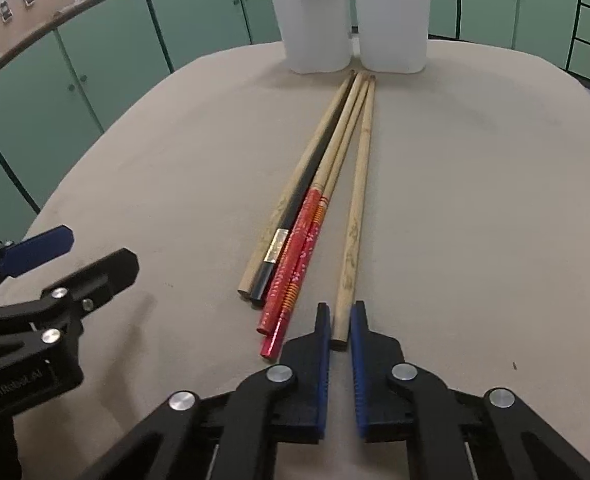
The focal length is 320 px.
Comparing the beige table at column 493, row 215 with the white two-part holder at column 395, row 13, the nearer to the camera is the beige table.
The spot at column 514, row 113 lies at roughly 19 centimetres from the camera.
The 3D distance between the beige table at column 493, row 215 and the white two-part holder at column 395, row 13 comes to 20 centimetres.
Measured from the camera, the spot at column 247, row 163 is 21 centimetres away.
Straight-line distance, the spot at column 301, row 442 to the spot at column 167, row 179: 20 centimetres.
The spot at column 301, row 442 lies at roughly 7 centimetres from the camera.
